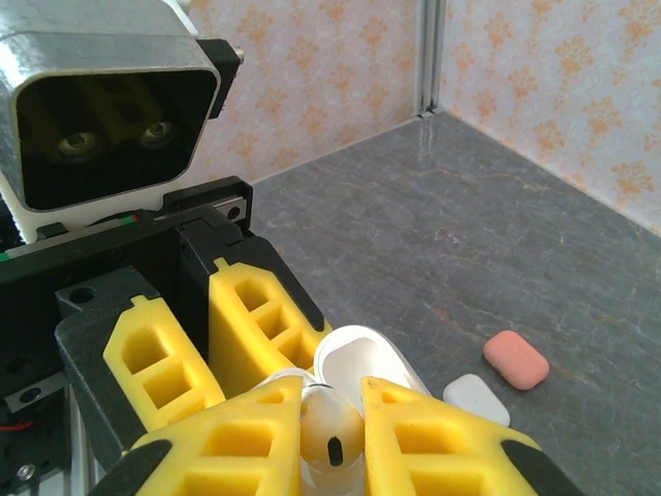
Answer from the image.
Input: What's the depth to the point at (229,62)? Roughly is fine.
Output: ~4 inches.
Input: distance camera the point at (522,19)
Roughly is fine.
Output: ~24 inches.
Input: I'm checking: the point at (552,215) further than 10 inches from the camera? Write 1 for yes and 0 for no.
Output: 1
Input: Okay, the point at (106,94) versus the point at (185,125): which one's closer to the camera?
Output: The point at (106,94).
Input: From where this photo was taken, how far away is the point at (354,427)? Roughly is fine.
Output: ~3 inches.
